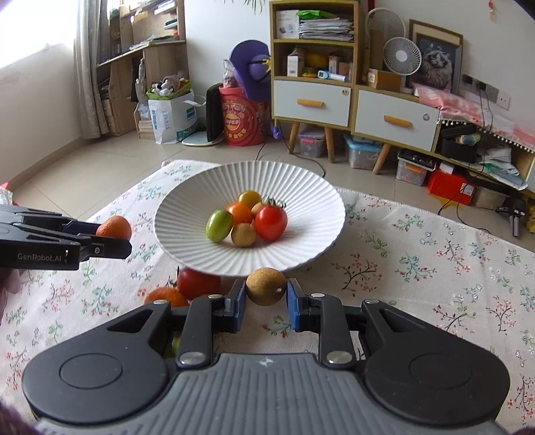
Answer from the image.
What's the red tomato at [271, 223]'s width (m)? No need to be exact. 0.03
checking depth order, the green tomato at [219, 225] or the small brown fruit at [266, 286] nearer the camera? small brown fruit
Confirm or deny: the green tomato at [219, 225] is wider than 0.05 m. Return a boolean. False
